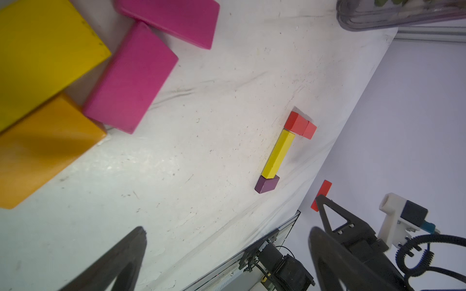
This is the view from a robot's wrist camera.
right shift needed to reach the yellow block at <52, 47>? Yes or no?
no
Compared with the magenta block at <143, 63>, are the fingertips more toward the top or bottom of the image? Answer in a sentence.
The fingertips are nearer the bottom of the image than the magenta block at <143, 63>.
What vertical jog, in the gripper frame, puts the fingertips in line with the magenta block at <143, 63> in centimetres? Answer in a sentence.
In the eye-in-hand camera, the up/down gap between the gripper's aim and the magenta block at <143, 63> is 8.4 cm up.
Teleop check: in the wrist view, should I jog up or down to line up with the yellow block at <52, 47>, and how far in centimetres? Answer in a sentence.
In the end effector frame, the vertical misalignment between the approach axis and the yellow block at <52, 47> is 9.1 cm up.
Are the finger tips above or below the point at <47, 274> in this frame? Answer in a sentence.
The finger tips appear above the point at <47, 274> in the frame.
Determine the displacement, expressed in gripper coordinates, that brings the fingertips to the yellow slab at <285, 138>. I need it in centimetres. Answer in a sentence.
Move 9.8 cm to the right, 3.4 cm down and 19.5 cm forward.
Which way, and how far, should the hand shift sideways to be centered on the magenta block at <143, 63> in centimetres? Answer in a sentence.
Centering the tool tip on the magenta block at <143, 63> calls for a sideways translation of 5.3 cm to the left.
